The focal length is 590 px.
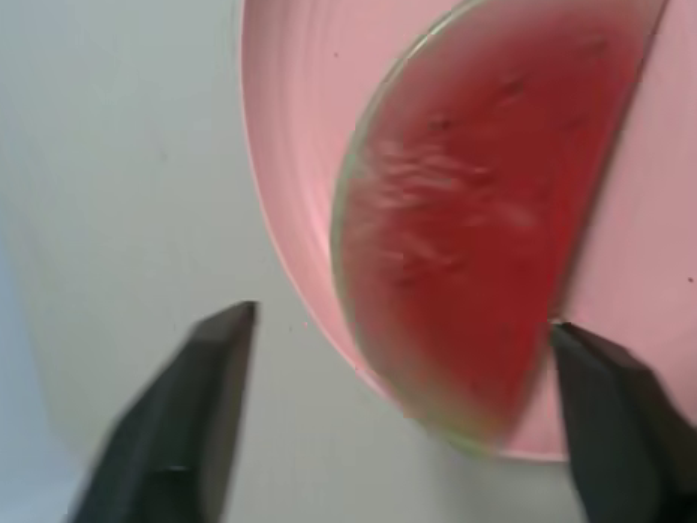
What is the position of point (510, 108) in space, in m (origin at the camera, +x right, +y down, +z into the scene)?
(0.036, -0.034, 0.134)

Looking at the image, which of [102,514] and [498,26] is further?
[498,26]

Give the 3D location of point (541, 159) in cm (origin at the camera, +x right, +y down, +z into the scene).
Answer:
(4.3, -2.3, 13.4)

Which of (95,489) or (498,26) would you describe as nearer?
(95,489)

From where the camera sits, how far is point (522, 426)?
15.5 cm

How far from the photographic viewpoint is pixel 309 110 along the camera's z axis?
19.9 centimetres

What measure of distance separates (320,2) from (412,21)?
0.121 feet

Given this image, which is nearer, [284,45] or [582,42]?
[582,42]

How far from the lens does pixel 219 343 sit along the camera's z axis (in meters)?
0.10

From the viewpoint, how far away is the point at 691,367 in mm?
123

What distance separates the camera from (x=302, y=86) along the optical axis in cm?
19.8

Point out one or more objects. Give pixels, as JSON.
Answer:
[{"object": "watermelon", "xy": [483, 239]}]

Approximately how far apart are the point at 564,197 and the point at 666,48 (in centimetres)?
3.5

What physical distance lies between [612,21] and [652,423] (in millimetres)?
81

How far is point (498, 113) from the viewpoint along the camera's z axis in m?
0.14

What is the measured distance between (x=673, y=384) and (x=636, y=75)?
0.216 feet

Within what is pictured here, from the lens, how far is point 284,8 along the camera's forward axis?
190mm

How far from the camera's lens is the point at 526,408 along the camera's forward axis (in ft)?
0.50
